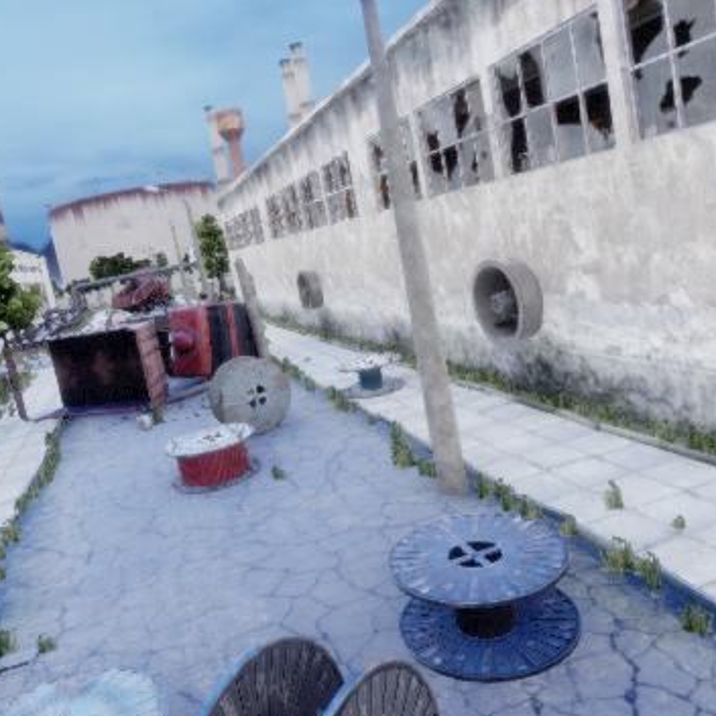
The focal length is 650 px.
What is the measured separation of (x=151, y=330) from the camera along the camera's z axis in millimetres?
23172

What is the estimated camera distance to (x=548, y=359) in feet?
52.6

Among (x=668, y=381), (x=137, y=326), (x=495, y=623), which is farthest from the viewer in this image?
(x=137, y=326)

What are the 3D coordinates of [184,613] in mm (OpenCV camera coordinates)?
(-2527, 3621, 9325)

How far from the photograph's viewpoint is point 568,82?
3233 cm

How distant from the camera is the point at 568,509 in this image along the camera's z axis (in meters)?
10.6

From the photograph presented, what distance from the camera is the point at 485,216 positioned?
55.8 ft

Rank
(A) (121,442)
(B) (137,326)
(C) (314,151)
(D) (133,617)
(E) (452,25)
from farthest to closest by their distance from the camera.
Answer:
1. (C) (314,151)
2. (B) (137,326)
3. (A) (121,442)
4. (E) (452,25)
5. (D) (133,617)

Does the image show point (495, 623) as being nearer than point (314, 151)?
Yes

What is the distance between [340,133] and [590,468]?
1751 cm

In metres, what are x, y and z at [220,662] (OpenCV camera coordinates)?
(-1.73, 3.71, 8.10)

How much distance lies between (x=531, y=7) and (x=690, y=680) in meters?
12.3

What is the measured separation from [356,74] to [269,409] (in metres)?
11.6

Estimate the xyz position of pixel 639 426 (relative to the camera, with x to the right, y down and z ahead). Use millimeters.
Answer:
(5505, 1295, 13598)

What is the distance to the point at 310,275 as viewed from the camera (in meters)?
32.4

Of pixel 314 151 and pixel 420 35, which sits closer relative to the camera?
pixel 420 35

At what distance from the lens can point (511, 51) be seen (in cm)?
1434

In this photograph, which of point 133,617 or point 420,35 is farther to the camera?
point 420,35

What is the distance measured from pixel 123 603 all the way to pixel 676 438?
10.1m

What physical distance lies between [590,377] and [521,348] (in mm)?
2503

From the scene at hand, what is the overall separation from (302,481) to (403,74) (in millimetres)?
12524

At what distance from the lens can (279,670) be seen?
192 inches

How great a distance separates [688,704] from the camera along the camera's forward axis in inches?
255
